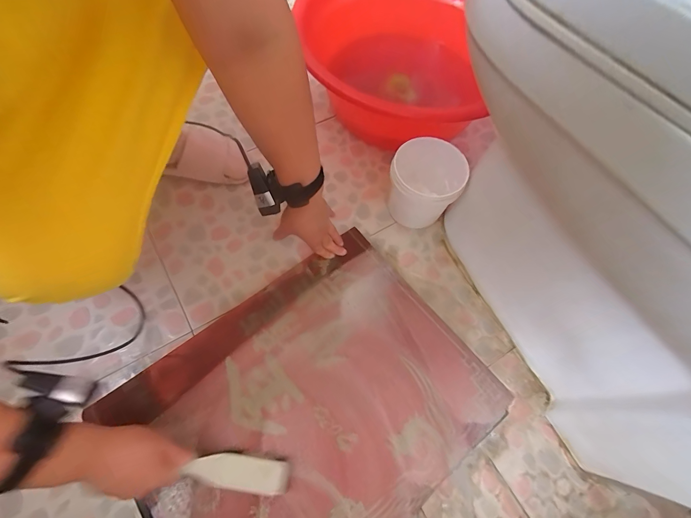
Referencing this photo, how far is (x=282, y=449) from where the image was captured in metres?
0.458

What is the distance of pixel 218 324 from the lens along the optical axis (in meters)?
0.503

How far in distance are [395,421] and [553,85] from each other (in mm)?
456

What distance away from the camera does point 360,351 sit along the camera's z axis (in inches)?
20.47

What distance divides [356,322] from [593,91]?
415mm

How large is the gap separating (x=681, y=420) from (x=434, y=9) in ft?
2.643

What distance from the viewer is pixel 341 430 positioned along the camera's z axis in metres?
0.472

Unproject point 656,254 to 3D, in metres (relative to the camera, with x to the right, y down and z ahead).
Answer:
(0.254, -0.004, 0.258)

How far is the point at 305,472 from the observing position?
0.449m

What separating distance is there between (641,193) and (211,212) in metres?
0.614

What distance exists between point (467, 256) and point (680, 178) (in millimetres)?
382

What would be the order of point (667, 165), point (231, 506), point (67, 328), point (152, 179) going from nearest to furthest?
point (667, 165) → point (152, 179) → point (231, 506) → point (67, 328)

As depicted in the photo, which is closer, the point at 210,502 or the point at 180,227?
the point at 210,502

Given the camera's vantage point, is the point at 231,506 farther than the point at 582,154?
Yes

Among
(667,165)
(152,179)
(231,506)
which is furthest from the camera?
(231,506)

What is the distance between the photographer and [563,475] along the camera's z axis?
469 mm

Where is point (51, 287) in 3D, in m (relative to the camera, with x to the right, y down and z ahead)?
(-0.274, 0.026, 0.296)

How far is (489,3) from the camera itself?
0.928 ft

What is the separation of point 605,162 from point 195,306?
0.569m

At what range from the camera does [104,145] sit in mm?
281

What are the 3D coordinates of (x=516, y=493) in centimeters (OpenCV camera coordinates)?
(24.6, 33.9, 45.8)

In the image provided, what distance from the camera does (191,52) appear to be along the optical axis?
32.1cm

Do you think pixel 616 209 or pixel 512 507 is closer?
pixel 616 209
